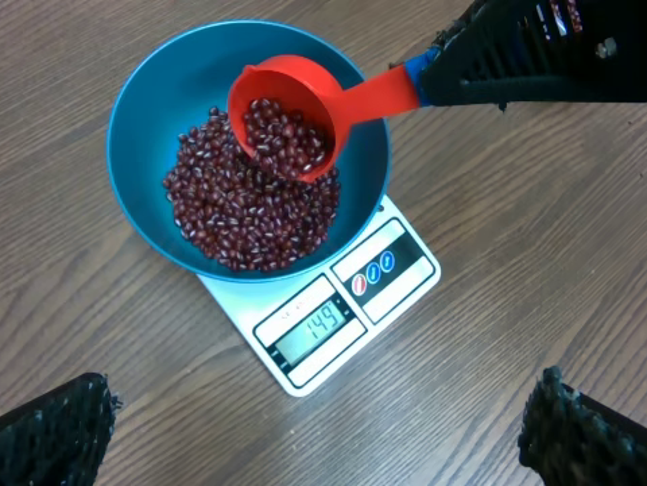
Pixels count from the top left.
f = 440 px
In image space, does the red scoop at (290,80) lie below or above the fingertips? above
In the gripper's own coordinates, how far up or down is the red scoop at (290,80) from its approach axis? up by 5.1 cm
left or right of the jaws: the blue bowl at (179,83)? left
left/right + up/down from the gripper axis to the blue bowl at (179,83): left by 9.8 cm; up by 4.1 cm
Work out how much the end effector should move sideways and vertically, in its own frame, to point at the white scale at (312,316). left by 1.0 cm; down by 11.7 cm
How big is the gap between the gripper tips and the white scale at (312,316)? 22.8 cm
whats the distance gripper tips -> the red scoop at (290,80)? 15.9 cm
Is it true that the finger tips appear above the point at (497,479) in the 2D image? yes
